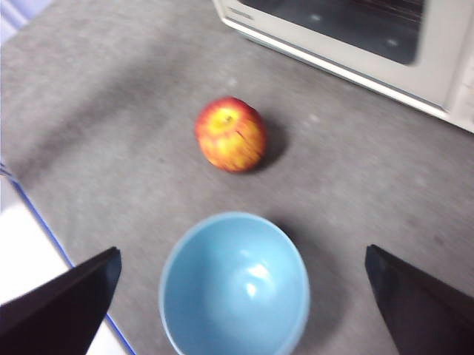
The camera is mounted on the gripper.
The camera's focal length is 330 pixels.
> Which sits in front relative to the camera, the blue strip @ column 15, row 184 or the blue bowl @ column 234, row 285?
The blue bowl is in front.
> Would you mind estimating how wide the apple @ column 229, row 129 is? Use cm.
It's about 6.8 cm across.
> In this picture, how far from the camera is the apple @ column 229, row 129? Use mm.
323 mm or so.
